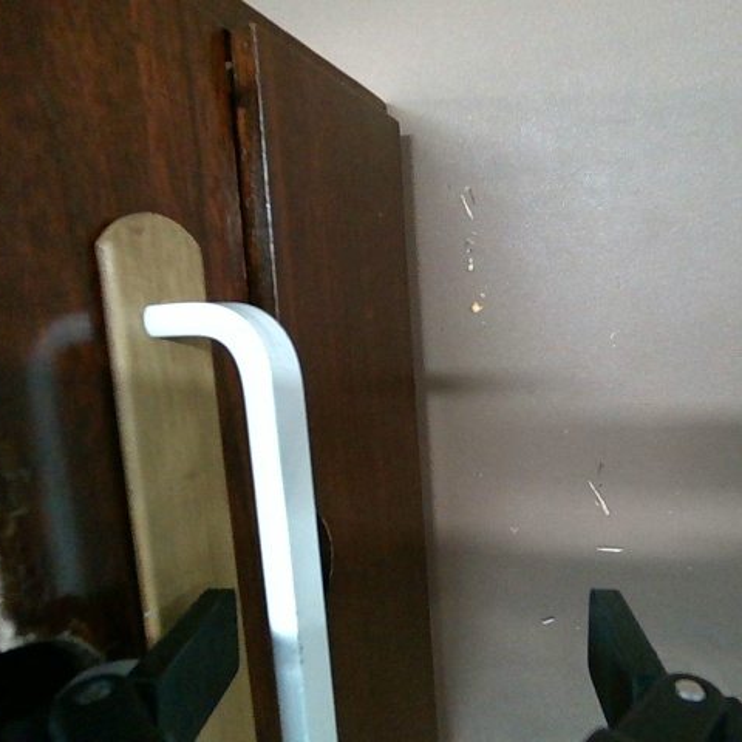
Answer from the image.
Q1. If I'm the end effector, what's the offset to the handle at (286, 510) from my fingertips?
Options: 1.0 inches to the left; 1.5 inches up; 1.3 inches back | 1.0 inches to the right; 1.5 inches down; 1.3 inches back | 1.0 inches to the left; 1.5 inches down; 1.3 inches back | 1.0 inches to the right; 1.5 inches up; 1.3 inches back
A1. 1.0 inches to the left; 1.5 inches up; 1.3 inches back

